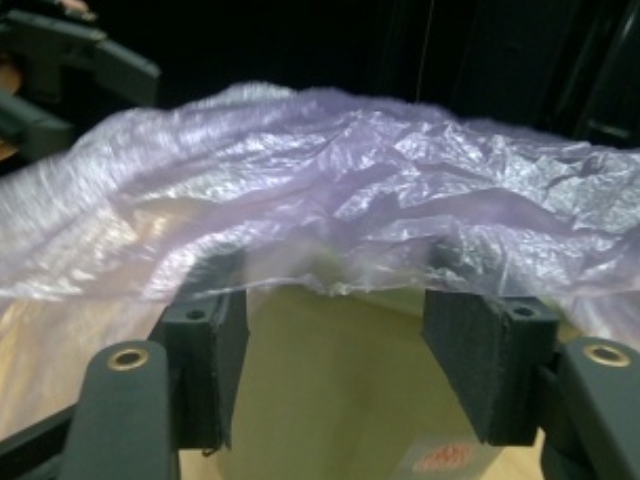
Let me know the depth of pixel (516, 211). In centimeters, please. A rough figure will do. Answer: 10 cm
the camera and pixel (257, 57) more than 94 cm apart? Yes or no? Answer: yes
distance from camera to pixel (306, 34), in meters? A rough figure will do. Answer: 1.41 m
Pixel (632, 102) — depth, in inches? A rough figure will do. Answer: 68 in
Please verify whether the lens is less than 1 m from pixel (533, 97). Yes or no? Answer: no
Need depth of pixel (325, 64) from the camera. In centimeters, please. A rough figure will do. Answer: 150 cm
